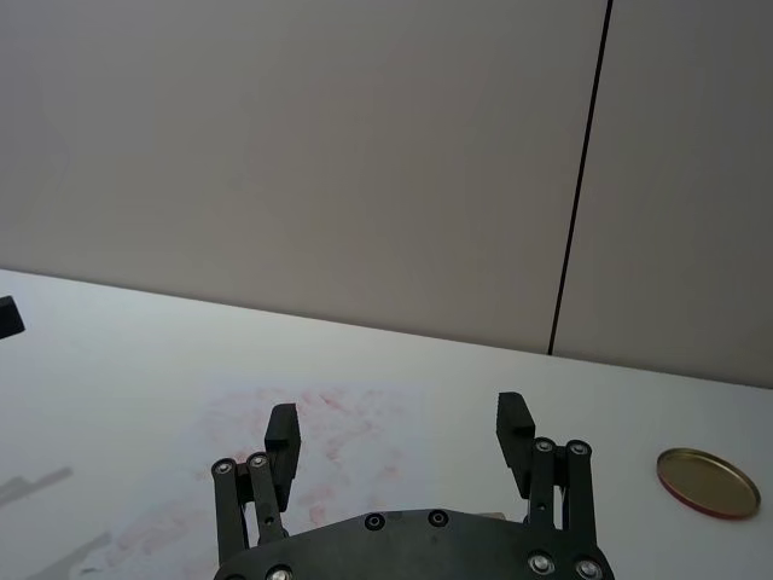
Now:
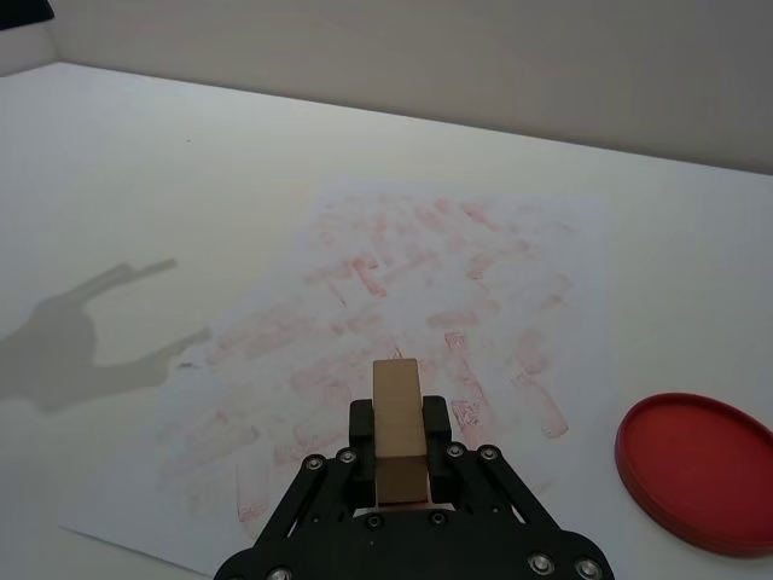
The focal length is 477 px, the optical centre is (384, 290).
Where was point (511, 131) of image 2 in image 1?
[359, 325]
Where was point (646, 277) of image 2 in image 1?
[454, 443]
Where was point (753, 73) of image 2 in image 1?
[507, 292]
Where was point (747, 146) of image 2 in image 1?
[516, 336]
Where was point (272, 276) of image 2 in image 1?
[165, 474]
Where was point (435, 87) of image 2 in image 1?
[298, 293]
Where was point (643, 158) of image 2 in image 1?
[453, 345]
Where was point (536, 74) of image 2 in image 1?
[372, 287]
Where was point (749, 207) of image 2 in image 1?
[520, 381]
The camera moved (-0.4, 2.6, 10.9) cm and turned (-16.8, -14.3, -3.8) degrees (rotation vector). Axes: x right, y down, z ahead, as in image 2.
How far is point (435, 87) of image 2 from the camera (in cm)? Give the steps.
Match in image 1: (298, 293)
Lens distortion: small
With the camera's turn undone = (298, 293) rotated by (16.8, 14.3, 3.8) degrees = (422, 148)
Parallax in y = 148 − 87 = 61 px
Pixels from centre = 148 − 290 = -142 px
Depth = (focal length × move down − pixels from centre × move ahead) / parallax = (477 × 2.6 − (-142) × 10.9) / 61 = (1240.2 − (-1547.8)) / 61 = 2788 / 61 = 45.7 cm
